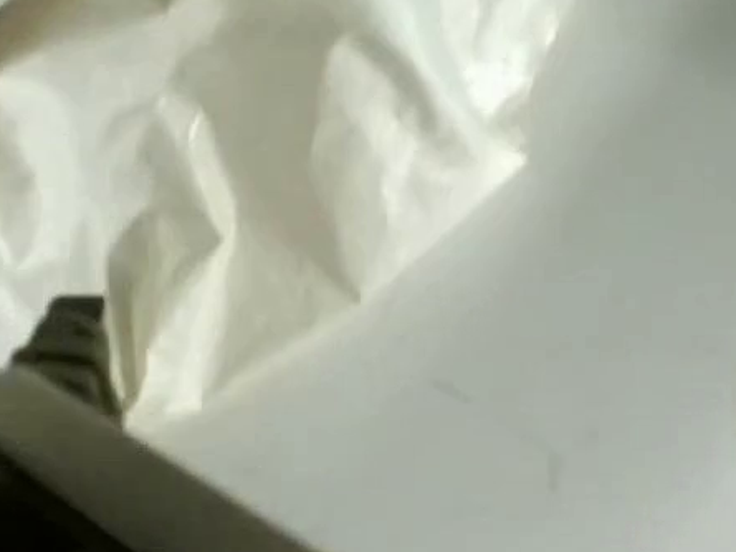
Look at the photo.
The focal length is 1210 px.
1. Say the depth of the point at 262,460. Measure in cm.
31.0 cm.
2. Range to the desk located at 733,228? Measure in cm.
31.0 cm.
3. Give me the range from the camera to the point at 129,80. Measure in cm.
26.7 cm.
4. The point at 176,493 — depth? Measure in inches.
4.0 in.
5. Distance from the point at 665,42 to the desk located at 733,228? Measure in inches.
1.9 in.
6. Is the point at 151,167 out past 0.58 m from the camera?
No.
